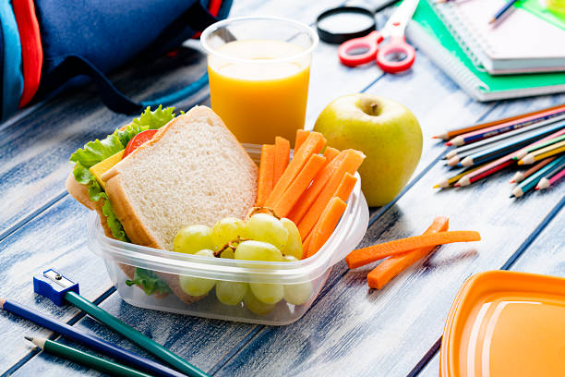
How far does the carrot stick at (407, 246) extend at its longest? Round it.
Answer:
8 centimeters
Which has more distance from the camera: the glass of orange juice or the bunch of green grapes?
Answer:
The glass of orange juice
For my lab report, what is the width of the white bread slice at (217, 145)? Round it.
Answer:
10 centimeters
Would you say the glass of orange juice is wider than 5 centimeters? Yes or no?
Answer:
Yes
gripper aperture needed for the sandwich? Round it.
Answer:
11 centimeters
